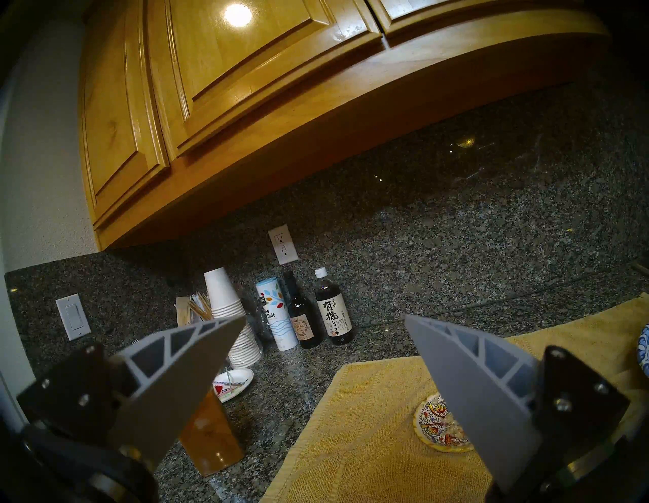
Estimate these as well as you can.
Q: Tell me which of the spot at pixel <294, 12> and the stacked paper cups near <222, 290> is more distant from the lens. Reply in plain English.
A: The stacked paper cups near <222, 290> sits farther back.
Q: Which has the larger distance to the camera, the spot at pixel <278, 420> or the spot at pixel <110, 225>? Reply in plain English.
A: The spot at pixel <110, 225> is further away.
Q: is the spot at pixel <467, 313> more distant from the lens than the spot at pixel <280, 112>
A: Yes
